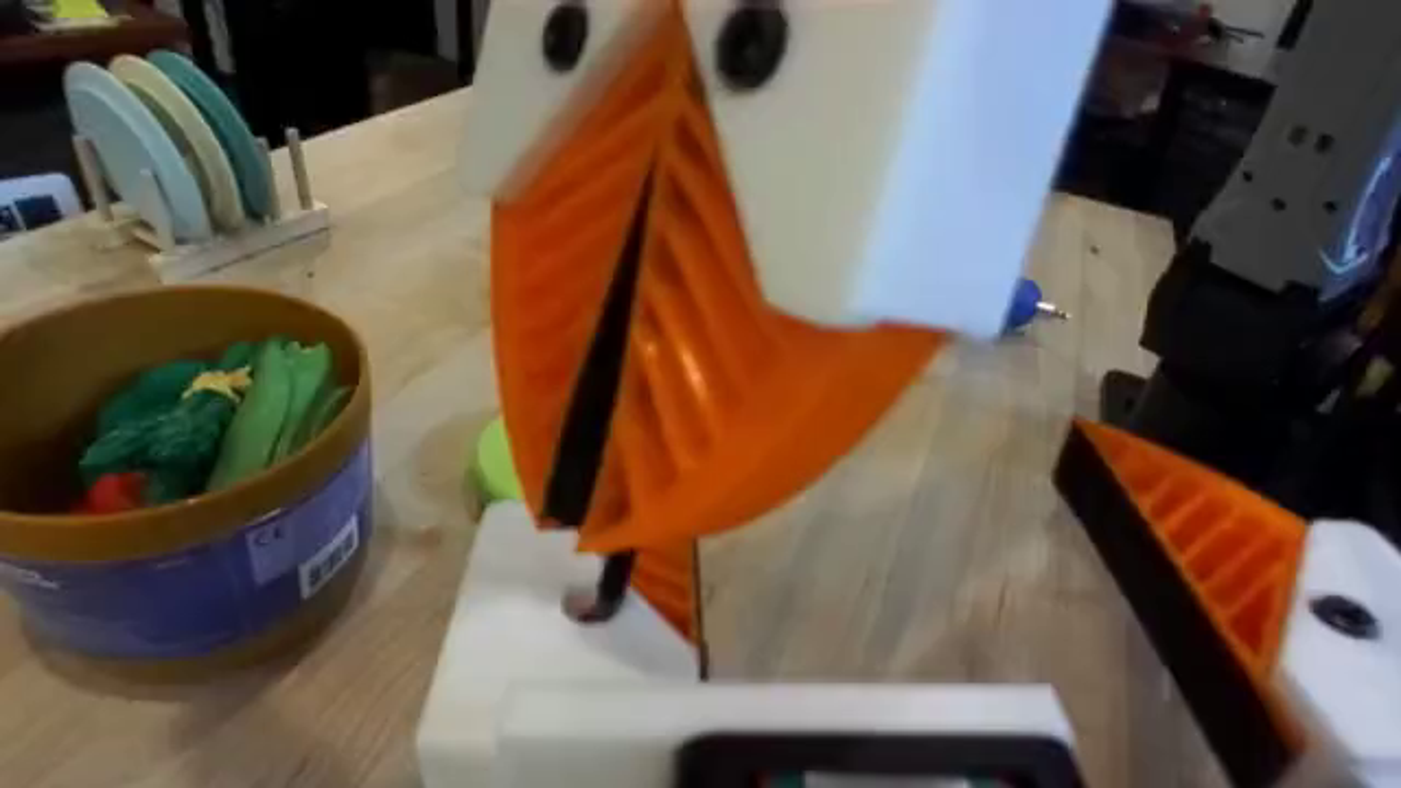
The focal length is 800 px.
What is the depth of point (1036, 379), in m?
0.55
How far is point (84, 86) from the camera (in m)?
0.47
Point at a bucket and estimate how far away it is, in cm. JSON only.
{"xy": [178, 589], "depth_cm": 24.9}
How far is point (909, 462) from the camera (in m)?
0.46
